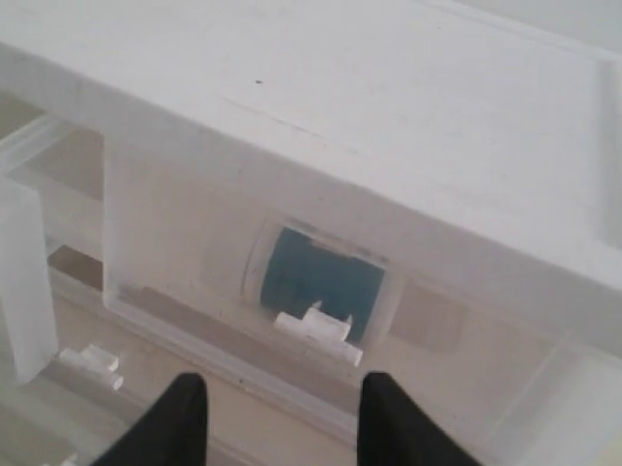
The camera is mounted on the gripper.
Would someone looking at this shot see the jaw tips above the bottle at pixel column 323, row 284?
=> No.
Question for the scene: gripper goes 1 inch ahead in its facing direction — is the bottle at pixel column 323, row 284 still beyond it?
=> Yes.
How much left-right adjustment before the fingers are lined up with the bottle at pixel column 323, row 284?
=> From here, 0.5 inches to the right.
